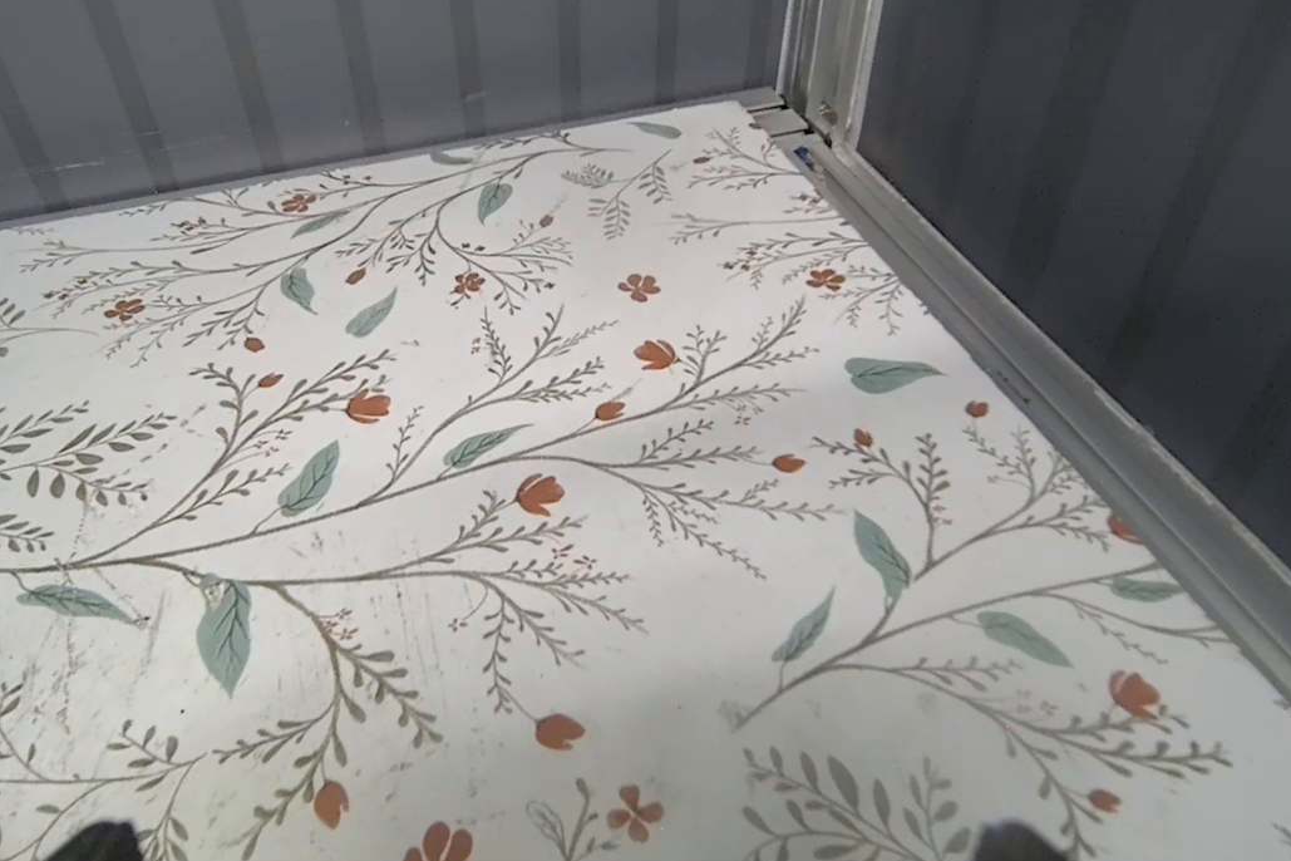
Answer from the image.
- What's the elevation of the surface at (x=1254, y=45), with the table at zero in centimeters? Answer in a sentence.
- Its height is 9.0 centimetres.
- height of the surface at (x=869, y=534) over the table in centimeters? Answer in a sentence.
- It's 0.0 centimetres up.
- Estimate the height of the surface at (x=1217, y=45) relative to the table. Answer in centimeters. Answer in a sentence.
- Its height is 8.6 centimetres.
